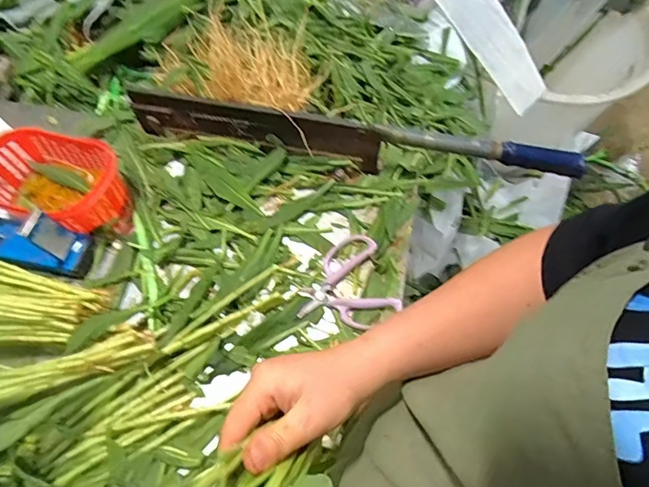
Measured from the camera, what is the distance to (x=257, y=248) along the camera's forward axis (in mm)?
671

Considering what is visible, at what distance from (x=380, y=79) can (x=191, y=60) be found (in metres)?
0.390

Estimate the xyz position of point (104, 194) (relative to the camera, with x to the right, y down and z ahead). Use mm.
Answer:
(-322, -72, 669)

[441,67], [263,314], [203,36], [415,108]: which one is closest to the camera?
[263,314]

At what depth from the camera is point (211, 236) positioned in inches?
26.41

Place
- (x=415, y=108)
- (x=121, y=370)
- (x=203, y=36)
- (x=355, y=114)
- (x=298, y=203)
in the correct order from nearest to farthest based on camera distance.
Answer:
(x=121, y=370) → (x=298, y=203) → (x=203, y=36) → (x=355, y=114) → (x=415, y=108)

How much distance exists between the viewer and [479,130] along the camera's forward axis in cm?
111.7

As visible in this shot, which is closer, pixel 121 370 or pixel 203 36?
pixel 121 370

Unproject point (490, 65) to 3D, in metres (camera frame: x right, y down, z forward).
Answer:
(0.408, -0.437, 1.120)

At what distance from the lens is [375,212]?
2.297 ft

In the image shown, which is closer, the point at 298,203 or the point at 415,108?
the point at 298,203

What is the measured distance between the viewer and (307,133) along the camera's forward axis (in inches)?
27.05

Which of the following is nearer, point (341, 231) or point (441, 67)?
point (341, 231)

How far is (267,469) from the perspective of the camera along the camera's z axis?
11.32 inches

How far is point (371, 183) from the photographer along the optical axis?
72.4 centimetres

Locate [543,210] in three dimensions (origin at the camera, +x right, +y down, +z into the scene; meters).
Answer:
(0.704, -0.106, 1.468)

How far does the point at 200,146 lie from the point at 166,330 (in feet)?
0.973

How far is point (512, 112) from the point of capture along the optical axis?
1.187m

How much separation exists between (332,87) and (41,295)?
57.1cm

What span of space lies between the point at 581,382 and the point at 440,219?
89.6cm

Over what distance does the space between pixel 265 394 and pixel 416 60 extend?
95.1 cm

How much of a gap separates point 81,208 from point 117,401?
0.279m

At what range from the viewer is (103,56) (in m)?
1.001
